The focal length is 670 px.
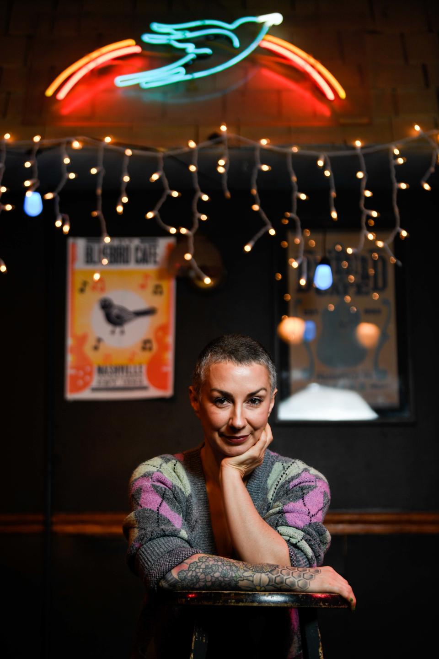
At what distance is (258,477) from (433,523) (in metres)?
2.33

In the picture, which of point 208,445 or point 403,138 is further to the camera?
point 403,138

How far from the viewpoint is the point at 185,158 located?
381 cm

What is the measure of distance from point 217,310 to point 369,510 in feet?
5.10

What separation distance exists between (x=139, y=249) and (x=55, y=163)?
30.5 inches

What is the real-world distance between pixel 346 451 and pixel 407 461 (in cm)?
38

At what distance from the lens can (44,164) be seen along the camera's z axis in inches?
155

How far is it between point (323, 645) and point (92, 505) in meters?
1.62

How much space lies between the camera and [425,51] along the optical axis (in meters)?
3.97

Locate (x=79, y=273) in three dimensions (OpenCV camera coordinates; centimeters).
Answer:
(-90, -36, 434)

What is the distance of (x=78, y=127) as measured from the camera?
3.79 metres

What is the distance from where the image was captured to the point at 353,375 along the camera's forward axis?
167 inches

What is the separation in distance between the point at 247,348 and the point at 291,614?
816 mm

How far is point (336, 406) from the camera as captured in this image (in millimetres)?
4215

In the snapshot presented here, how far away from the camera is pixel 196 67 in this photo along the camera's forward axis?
3.87m

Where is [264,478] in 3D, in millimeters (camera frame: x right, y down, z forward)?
(146, 487, 2205)

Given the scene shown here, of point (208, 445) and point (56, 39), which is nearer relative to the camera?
point (208, 445)

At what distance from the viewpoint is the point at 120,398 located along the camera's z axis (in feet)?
14.0

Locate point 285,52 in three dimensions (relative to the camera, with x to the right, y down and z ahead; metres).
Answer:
(0.38, -1.59, 3.86)

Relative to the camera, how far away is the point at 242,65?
12.8ft
